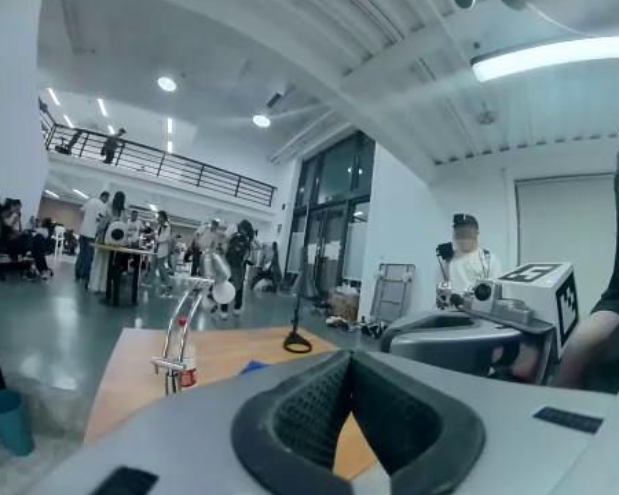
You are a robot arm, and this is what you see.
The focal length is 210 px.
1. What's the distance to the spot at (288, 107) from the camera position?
4.33 meters
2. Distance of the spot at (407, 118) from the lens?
1.86 meters
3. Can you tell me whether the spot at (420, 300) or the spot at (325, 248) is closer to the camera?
the spot at (420, 300)
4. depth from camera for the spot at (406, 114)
1.81 meters
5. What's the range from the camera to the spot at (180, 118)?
4.60 meters
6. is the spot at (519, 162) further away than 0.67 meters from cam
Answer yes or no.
yes
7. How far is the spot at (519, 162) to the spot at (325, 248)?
3.91 meters
